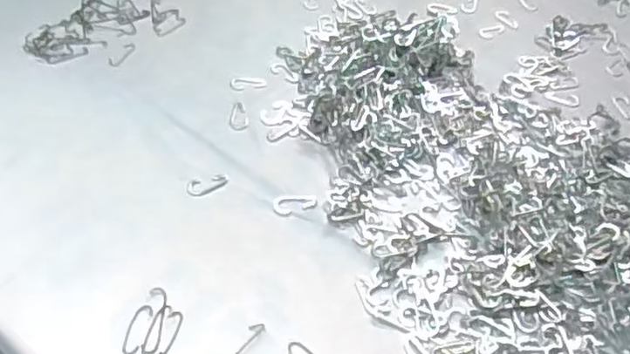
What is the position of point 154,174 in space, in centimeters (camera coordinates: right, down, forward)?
(-14.5, -0.2, 56.8)

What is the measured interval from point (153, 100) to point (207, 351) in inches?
11.36

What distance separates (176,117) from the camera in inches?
24.59

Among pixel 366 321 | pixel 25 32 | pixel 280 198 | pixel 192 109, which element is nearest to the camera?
pixel 366 321

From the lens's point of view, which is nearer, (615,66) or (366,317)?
(366,317)

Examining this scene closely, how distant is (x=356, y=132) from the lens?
606 millimetres

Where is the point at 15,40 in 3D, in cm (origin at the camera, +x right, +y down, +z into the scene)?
(-33.1, -15.1, 69.5)

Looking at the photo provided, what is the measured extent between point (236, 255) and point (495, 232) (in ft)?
0.711

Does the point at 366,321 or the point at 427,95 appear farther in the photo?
the point at 427,95

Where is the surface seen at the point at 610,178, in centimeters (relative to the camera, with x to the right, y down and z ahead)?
(27.9, 0.1, 59.4)

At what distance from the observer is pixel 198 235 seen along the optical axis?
52.2 cm

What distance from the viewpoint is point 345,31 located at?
73.8 cm

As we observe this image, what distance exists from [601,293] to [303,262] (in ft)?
0.784

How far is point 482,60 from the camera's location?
72.5 centimetres

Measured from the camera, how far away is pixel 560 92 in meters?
0.692

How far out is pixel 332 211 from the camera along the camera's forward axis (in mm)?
546

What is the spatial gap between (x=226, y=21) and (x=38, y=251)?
0.372 meters

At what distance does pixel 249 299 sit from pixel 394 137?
0.218 m

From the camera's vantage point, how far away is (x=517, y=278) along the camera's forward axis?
1.630 feet

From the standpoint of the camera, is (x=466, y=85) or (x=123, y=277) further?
(x=466, y=85)

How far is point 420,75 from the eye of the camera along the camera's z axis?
0.670 metres

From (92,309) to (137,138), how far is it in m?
0.187

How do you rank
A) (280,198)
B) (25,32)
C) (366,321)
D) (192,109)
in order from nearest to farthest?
(366,321) < (280,198) < (192,109) < (25,32)
